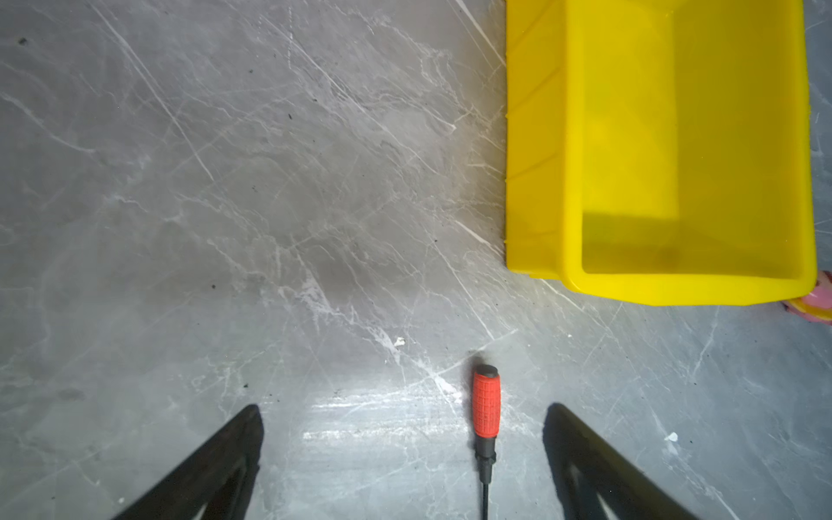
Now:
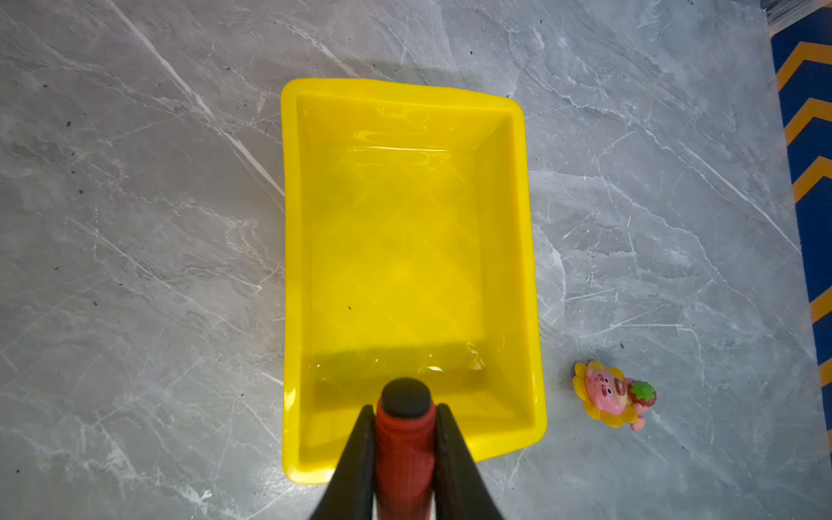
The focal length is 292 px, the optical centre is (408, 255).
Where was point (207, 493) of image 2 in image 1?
[400, 340]
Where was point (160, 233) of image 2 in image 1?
[354, 50]
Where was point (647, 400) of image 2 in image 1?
out of view
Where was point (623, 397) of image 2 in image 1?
out of view
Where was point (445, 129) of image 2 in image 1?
out of view
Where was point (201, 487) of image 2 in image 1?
[394, 333]
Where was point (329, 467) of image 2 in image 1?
[609, 280]
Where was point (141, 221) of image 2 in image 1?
[335, 33]
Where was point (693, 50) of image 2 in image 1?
out of view
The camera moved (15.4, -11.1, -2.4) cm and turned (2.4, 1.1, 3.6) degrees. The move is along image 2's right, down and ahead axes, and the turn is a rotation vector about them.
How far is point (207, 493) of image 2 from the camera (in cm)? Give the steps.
In image 1: (400, 340)
Lens distortion: small, but non-square pixels can throw off triangulation
Estimated depth ≈ 23.1 cm
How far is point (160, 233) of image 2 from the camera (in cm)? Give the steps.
In image 1: (354, 50)
Lens distortion: small, but non-square pixels can throw off triangulation
Estimated depth ≈ 24.1 cm
